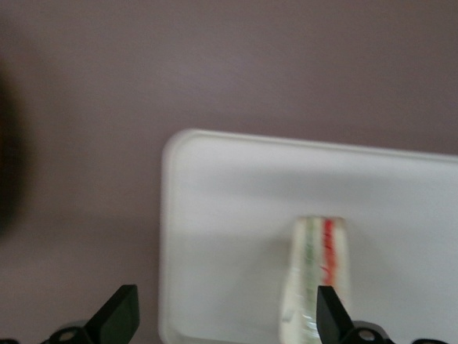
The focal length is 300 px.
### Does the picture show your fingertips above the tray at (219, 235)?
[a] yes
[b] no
[b]

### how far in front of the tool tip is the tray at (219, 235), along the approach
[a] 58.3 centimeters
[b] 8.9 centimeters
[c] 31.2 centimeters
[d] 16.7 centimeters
[d]

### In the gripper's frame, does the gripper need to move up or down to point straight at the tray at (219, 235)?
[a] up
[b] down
[b]

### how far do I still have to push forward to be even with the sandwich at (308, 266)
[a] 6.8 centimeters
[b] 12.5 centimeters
[b]

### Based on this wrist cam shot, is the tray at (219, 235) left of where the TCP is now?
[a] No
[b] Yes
[b]

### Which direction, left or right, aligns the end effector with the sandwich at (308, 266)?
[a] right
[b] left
[a]

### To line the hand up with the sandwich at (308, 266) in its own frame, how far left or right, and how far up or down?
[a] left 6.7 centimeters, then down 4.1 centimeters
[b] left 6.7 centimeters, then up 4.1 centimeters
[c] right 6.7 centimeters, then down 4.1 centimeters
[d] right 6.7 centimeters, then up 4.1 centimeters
[c]

